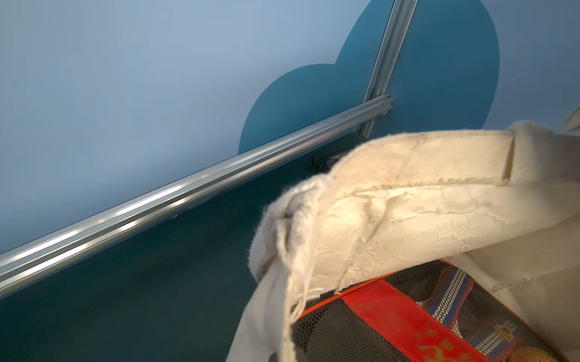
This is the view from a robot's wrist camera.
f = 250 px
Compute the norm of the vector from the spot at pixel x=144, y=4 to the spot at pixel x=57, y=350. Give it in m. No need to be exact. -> 0.38m
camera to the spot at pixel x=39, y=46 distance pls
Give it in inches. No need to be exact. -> 10in
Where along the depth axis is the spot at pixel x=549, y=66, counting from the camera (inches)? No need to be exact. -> 18in
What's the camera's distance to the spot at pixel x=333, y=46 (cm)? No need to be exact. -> 51cm
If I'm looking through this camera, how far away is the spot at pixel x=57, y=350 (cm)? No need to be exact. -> 27cm
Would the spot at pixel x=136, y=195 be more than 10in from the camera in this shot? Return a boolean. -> true
